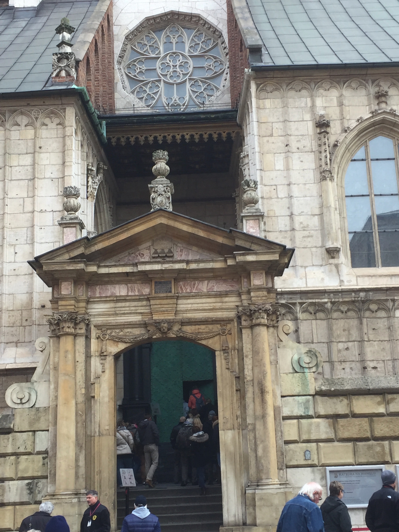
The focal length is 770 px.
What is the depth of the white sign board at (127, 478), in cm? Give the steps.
Edges: (127, 468), (127, 486)
Actual span ≈ 32.9 cm
Span in pixels = 486 - 468 = 18 px
Distance = focal length · actual span / span in pixels = 770 · 32.9 / 18 = 1407.4 cm
